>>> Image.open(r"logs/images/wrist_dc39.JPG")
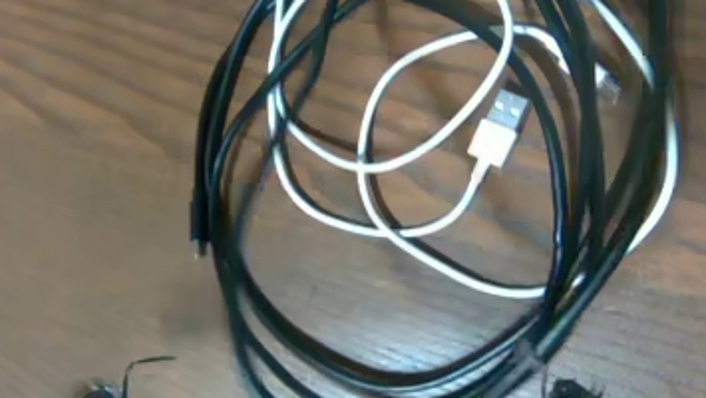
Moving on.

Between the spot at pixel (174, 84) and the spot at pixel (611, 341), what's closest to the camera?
The spot at pixel (611, 341).
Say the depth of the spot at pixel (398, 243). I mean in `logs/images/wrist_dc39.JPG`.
Around 0.253 meters.
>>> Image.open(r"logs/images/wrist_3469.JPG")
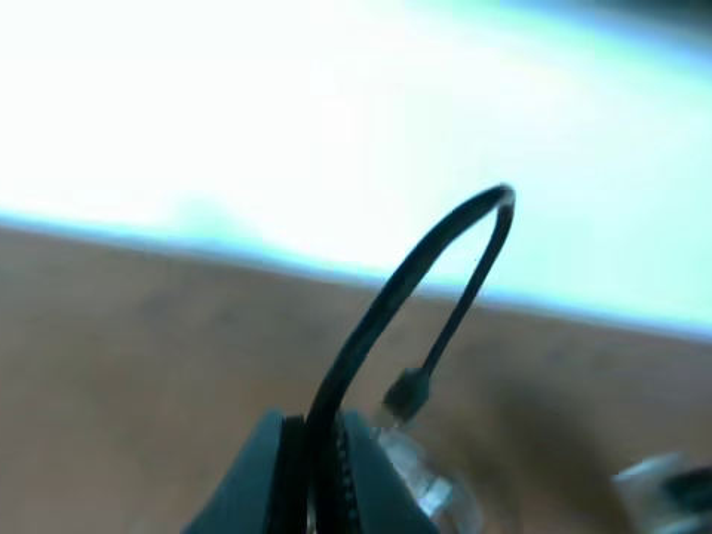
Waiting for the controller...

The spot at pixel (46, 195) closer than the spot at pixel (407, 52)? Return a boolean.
False
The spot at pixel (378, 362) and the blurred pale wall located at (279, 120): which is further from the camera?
The spot at pixel (378, 362).
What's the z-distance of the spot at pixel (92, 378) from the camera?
Around 0.470 meters.
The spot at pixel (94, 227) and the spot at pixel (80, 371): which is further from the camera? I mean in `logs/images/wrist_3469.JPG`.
The spot at pixel (94, 227).
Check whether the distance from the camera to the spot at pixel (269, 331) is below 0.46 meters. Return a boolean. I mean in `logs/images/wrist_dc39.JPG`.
True
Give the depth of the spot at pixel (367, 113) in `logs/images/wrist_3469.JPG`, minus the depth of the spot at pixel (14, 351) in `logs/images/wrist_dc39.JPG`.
0.143 meters.
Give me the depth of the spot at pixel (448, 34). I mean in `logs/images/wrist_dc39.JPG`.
Around 0.250 meters.
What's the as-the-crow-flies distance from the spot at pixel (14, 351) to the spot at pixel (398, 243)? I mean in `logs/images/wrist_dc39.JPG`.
Around 0.230 meters.
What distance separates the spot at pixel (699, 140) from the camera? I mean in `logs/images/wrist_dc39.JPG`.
Around 0.213 meters.
